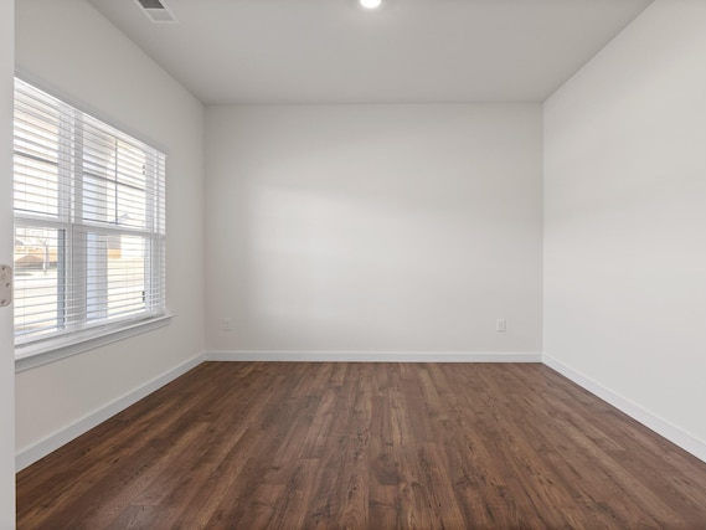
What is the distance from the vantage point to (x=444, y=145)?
13.4ft

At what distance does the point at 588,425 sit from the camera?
249 cm

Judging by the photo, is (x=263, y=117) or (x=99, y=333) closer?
(x=99, y=333)

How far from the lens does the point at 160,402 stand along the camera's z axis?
118 inches

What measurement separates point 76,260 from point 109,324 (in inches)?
22.0

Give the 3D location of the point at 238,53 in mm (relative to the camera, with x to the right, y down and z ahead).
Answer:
(-917, -1703, 3164)

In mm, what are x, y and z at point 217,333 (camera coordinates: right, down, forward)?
(-1458, 738, 4250)

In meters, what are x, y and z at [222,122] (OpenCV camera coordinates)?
(-1.39, -1.53, 4.21)

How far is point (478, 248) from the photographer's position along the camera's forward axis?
4.08m

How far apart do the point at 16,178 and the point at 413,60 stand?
278 centimetres

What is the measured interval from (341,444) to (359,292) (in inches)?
80.1

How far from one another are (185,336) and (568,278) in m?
3.69

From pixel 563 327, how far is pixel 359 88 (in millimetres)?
3008

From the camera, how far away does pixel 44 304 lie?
2.24 meters

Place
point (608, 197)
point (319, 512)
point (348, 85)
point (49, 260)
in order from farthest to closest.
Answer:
point (348, 85) > point (608, 197) > point (49, 260) > point (319, 512)

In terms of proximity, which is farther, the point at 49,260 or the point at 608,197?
the point at 608,197

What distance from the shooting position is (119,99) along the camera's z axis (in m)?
2.84

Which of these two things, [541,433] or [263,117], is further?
[263,117]

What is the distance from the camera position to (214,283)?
4.24 meters

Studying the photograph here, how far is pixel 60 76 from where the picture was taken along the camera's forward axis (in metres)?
2.32

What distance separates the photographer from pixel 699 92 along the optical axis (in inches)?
82.8

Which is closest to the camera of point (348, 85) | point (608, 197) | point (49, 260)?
point (49, 260)

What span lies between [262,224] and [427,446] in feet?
9.28
